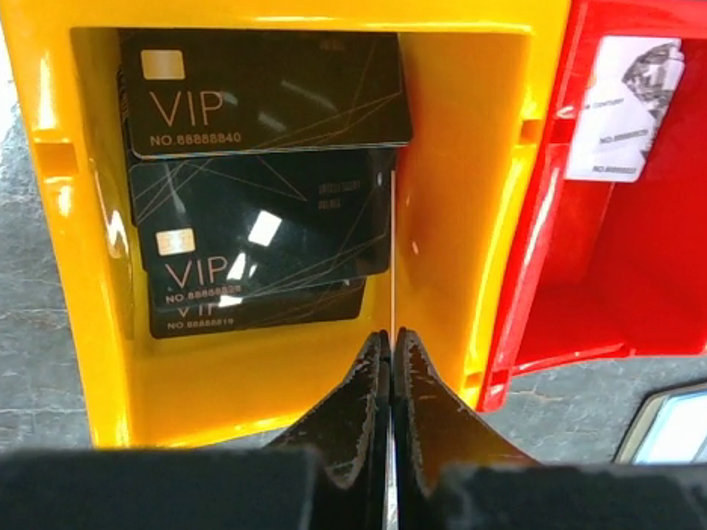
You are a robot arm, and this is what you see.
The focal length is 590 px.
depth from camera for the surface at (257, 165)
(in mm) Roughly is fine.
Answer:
Roughly 187 millimeters from the viewpoint.
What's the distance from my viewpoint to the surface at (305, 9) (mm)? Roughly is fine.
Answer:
120 millimeters.
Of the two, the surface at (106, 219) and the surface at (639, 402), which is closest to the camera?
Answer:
Should be the surface at (106, 219).
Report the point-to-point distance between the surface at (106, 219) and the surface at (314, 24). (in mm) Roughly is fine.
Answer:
About 62 millimeters, straight-line.
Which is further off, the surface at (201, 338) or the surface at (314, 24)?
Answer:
The surface at (201, 338), I'd say.
